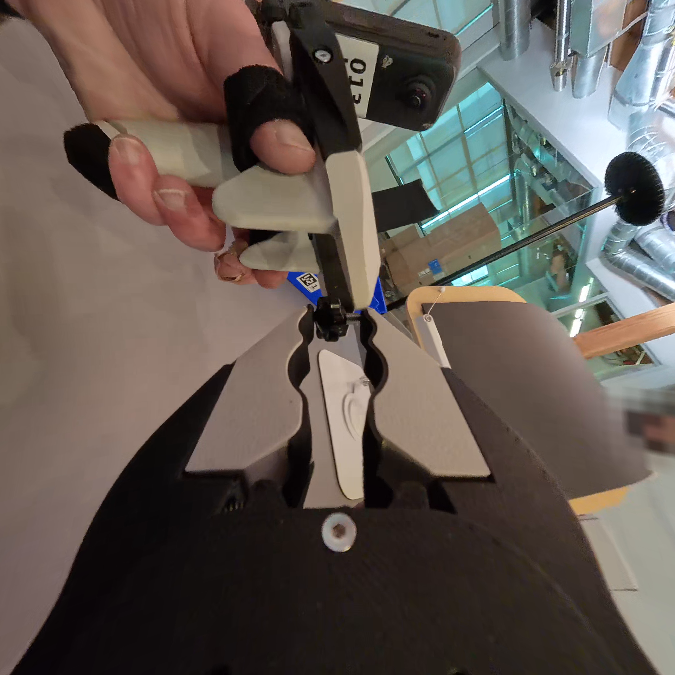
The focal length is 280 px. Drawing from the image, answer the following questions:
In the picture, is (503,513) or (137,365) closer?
(503,513)

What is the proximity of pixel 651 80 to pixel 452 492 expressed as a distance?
3916 mm

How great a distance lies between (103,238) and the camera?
0.236 metres

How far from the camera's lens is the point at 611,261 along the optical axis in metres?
3.124

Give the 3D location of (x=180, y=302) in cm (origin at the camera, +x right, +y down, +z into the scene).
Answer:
(-15.3, -3.4, 27.6)

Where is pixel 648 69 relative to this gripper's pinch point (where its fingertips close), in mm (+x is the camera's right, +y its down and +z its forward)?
(2458, -2104, 2086)

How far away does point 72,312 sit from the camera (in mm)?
196

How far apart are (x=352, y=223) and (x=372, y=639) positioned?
105mm

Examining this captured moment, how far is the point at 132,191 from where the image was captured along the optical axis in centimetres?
12.7

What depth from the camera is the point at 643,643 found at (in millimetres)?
2777

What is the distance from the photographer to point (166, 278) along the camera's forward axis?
27.4cm

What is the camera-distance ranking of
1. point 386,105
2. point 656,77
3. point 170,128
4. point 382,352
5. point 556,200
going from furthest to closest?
1. point 556,200
2. point 656,77
3. point 386,105
4. point 170,128
5. point 382,352

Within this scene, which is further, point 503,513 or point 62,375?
point 62,375

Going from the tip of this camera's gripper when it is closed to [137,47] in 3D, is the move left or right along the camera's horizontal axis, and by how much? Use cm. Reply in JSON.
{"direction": "left", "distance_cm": 8.4}

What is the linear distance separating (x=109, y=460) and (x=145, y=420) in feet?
0.107

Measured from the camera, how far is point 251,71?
9.6 centimetres

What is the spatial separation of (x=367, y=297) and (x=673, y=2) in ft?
12.065

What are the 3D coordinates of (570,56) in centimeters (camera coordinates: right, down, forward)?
(249.4, -301.8, 303.7)

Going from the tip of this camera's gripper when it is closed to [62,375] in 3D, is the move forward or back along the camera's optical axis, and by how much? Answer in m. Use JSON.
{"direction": "forward", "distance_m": 0.026}

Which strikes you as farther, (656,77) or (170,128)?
(656,77)

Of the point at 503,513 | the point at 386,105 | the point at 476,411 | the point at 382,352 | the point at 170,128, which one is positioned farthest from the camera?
the point at 386,105

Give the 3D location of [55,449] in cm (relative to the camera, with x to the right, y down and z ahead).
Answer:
(-16.2, 6.4, 16.3)

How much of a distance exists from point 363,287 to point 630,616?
493.5cm

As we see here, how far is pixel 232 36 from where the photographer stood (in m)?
0.107

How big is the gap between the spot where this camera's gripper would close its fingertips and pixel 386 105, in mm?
135

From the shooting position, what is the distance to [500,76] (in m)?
3.759

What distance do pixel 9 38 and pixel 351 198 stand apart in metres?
0.368
